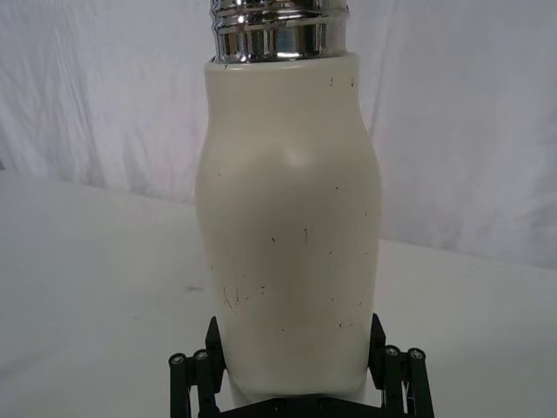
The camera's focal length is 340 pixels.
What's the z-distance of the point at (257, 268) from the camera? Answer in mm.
117mm

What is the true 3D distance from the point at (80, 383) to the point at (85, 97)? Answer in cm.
51.1cm

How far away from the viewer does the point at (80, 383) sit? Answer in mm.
257mm

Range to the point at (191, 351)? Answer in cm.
28.2cm

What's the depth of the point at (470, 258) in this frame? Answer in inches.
15.4in

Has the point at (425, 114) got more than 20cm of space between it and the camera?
yes

